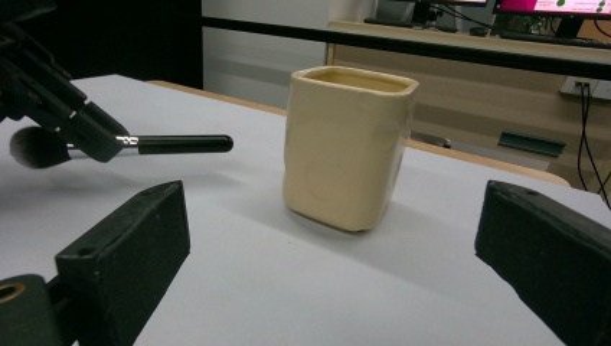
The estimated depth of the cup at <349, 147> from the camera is 20.5 centimetres.
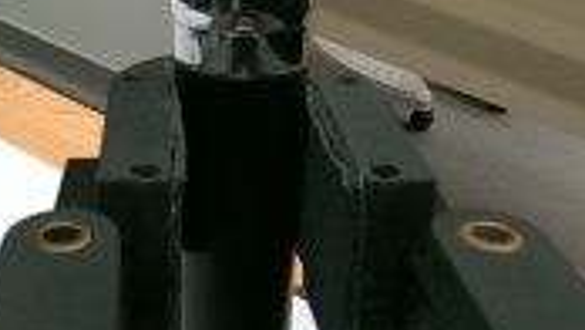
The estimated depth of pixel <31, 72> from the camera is 152.7 centimetres.
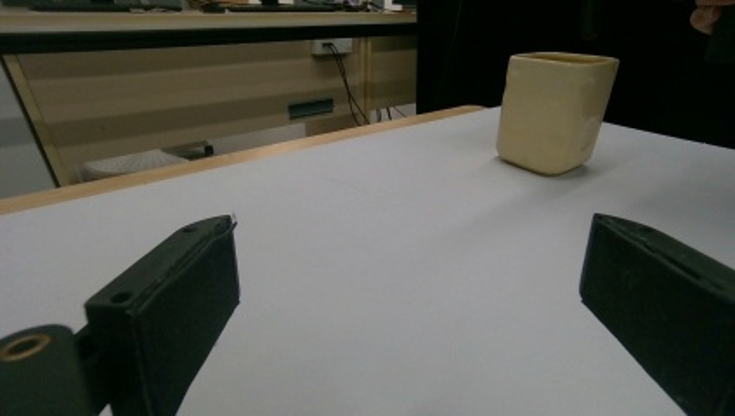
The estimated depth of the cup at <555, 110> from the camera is 34.9 centimetres.
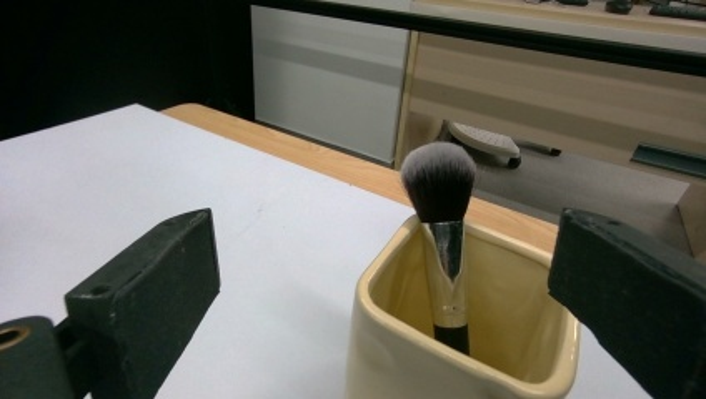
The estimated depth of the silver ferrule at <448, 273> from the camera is 17.3 centimetres.
